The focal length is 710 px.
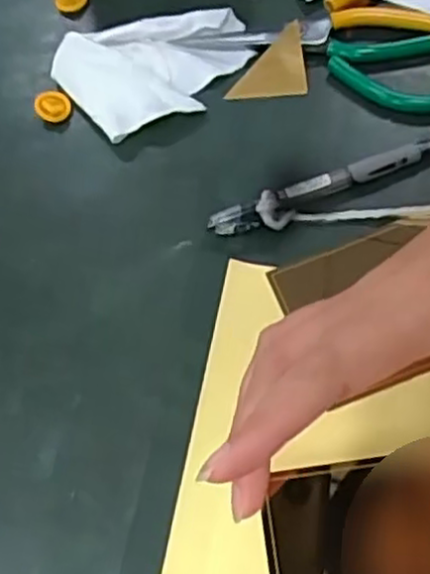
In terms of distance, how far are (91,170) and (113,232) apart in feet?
0.146

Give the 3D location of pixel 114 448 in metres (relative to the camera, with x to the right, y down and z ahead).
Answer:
(-0.047, 0.076, 0.336)

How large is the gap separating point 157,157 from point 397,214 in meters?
0.138

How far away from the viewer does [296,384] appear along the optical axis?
21.1 centimetres

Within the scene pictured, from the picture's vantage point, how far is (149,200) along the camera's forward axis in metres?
0.395

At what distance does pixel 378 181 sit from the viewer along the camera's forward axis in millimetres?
378

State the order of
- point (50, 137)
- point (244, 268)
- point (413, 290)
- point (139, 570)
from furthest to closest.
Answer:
1. point (50, 137)
2. point (244, 268)
3. point (139, 570)
4. point (413, 290)

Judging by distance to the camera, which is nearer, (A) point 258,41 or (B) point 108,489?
(B) point 108,489

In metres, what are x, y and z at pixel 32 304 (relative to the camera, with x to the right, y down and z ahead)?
(-0.093, 0.009, 0.369)

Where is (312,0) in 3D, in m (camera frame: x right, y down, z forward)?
(0.060, -0.177, 0.438)

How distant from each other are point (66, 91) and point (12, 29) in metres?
0.074

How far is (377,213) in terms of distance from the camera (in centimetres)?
37.1

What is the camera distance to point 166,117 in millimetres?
409

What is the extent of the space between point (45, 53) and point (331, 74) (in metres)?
0.177

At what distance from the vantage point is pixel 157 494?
1.090 ft

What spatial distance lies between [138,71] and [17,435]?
215mm

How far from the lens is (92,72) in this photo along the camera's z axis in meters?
0.414

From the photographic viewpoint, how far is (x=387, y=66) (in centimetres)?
41.2

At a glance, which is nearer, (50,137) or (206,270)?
(206,270)

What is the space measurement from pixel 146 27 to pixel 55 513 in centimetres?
28.3

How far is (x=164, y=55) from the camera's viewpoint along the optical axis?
43.1 cm

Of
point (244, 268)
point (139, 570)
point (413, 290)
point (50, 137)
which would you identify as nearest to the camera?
point (413, 290)
